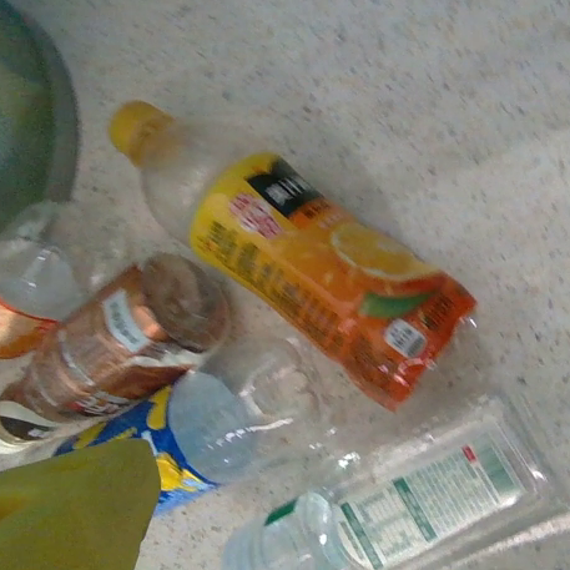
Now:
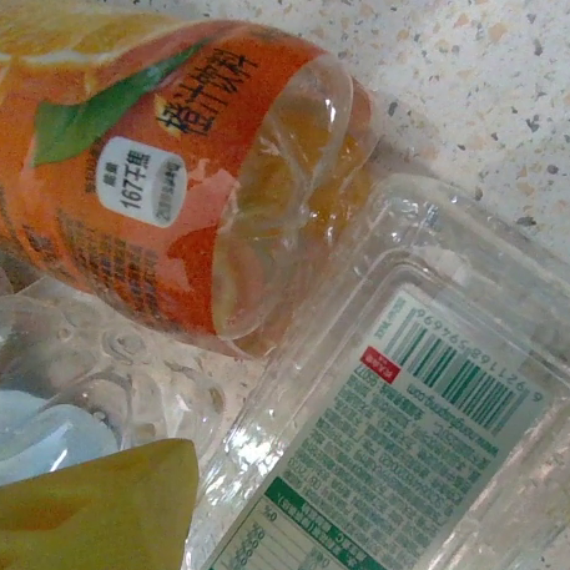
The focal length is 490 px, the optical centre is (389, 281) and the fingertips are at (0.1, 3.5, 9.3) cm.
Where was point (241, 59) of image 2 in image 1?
[449, 301]
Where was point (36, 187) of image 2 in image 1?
[355, 322]
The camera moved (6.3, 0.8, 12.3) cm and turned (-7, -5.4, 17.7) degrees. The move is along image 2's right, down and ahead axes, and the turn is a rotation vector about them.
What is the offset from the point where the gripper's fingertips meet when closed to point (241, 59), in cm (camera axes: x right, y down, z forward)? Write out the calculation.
In image 1: (449, 301)
Lens distortion: small
With the camera's turn undone = (449, 301) rotated by (7, 5.4, -17.7) degrees = (490, 215)
Shift in x = 490 - 241 = 249 px
Pixels from centre = 490 - 389 = 101 px
Depth = (focal length × move right - pixels from centre × move ahead) / shift = (490 × 6.3 - 101 × 12.3) / 249 = (3087 - 1242.3) / 249 = 1844.7 / 249 = 7.4 cm
Right of the camera = (x - centre x) × depth / focal length = (241 - 389) × 7.4 / 490 = -2.2 cm
Down from the camera = (y - centre y) × depth / focal length = (59 - 281) × 7.4 / 490 = -3.4 cm
From the fingertips = (right, down, depth) - fingertips = (-2.2, -3.4, 7.4) - (0.1, 3.5, 9.3) = (-2.3, -6.9, -1.9) cm
Between the fingers? no
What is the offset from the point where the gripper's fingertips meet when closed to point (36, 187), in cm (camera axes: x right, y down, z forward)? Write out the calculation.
In image 1: (355, 322)
Lens distortion: small
With the camera's turn undone = (355, 322) rotated by (7, 5.4, -17.7) degrees = (405, 264)
Shift in x = 405 - 36 = 369 px
Pixels from centre = 405 - 389 = 16 px
Depth = (focal length × move right - pixels from centre × move ahead) / shift = (490 × 6.3 - 16 × 12.3) / 369 = (3087 - 196.8) / 369 = 2890.2 / 369 = 7.8 cm
Right of the camera = (x - centre x) × depth / focal length = (36 - 389) × 7.8 / 490 = -5.6 cm
Down from the camera = (y - centre y) × depth / focal length = (187 - 281) × 7.8 / 490 = -1.5 cm
From the fingertips = (right, down, depth) - fingertips = (-5.6, -1.5, 7.8) - (0.1, 3.5, 9.3) = (-5.7, -5.0, -1.5) cm
Between the fingers? no
